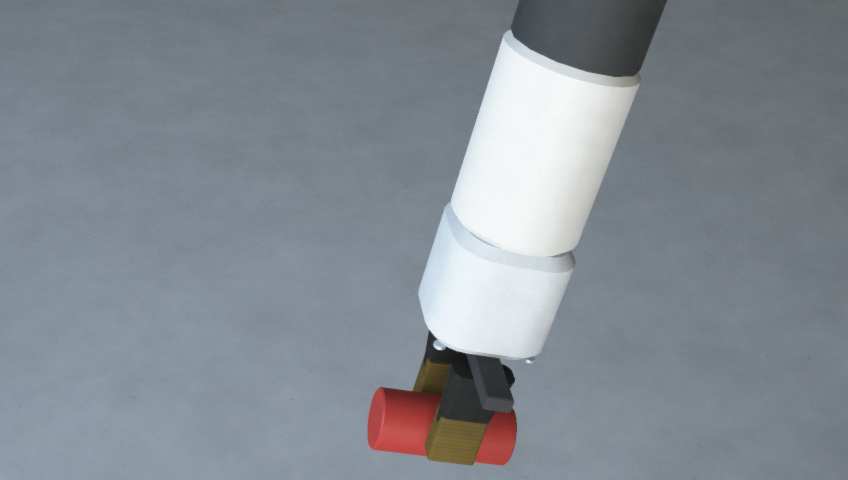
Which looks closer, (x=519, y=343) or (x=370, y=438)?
(x=519, y=343)

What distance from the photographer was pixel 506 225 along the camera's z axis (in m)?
0.390

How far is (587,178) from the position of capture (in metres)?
0.385

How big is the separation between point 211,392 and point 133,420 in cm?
6.0

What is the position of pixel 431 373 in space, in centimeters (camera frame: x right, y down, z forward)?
(0.3, 5.7, 46.3)

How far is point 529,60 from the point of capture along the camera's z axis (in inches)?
14.47

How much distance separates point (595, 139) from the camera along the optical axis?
0.377m

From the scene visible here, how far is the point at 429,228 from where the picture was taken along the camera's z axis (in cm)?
100.9

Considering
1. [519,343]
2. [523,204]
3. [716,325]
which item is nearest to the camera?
[523,204]

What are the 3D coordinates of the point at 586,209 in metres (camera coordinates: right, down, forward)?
(0.059, -0.011, 0.397)

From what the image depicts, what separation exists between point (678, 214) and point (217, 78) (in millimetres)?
553

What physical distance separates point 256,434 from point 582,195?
449 millimetres

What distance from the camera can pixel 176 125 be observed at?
1.159 meters

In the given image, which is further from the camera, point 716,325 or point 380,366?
point 716,325

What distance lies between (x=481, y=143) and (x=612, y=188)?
0.715 m

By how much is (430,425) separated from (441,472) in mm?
314

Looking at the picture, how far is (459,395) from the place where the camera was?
0.420 meters

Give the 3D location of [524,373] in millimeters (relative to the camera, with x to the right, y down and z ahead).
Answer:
(78, 103, 841)

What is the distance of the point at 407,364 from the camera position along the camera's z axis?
0.844 meters

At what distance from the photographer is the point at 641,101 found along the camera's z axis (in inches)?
49.41

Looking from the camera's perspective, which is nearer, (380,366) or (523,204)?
(523,204)

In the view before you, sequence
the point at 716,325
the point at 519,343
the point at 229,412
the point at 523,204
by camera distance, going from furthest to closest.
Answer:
the point at 716,325 > the point at 229,412 > the point at 519,343 > the point at 523,204

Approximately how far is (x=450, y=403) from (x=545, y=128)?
118 mm
